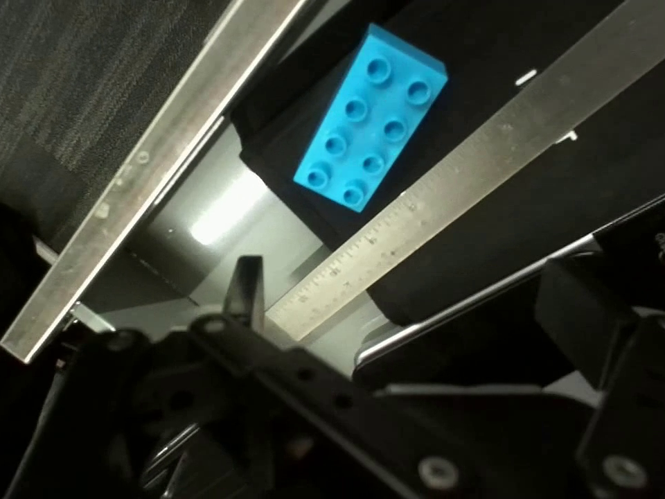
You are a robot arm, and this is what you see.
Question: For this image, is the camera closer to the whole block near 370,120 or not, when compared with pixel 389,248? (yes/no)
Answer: yes

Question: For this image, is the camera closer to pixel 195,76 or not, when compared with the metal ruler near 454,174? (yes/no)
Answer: yes

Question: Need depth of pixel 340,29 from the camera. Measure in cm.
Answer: From where the picture was taken, pixel 340,29 is about 20.6 centimeters away.

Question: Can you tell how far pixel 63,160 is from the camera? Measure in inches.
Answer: Measured from the camera, pixel 63,160 is 49.6 inches away.

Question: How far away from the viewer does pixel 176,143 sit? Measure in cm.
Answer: Pixel 176,143 is at a depth of 19.3 centimeters.

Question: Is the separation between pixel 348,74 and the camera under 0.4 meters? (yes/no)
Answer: yes

